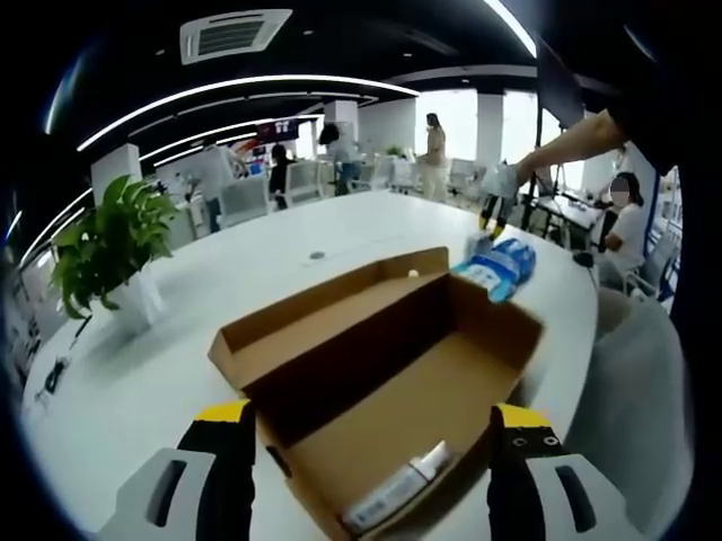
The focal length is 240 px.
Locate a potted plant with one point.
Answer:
[107,254]

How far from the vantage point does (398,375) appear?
288 mm

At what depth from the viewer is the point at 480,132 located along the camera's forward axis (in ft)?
11.29

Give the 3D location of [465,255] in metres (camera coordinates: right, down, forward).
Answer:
(0.219, -0.097, 0.536)

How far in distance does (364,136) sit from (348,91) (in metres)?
1.46

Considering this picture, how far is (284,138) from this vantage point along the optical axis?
2458 millimetres

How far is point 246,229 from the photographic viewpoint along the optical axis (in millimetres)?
819

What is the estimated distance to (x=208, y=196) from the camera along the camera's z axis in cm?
194.7

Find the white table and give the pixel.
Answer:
(169, 349)

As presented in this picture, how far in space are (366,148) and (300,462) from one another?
21.590 feet

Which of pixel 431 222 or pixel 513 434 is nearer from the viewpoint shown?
pixel 513 434

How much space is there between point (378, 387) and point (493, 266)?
344mm

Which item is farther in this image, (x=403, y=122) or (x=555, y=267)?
(x=403, y=122)

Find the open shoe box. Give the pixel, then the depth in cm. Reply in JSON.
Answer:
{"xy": [384, 361], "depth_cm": 28.6}

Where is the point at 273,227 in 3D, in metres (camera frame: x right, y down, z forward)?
(-0.369, -0.255, 0.802)

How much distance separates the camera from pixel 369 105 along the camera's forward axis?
4.68 metres

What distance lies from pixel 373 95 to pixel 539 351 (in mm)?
6197

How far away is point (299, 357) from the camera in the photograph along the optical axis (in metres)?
0.20

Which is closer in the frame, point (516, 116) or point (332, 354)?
point (332, 354)

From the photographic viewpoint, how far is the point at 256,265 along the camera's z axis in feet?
1.82
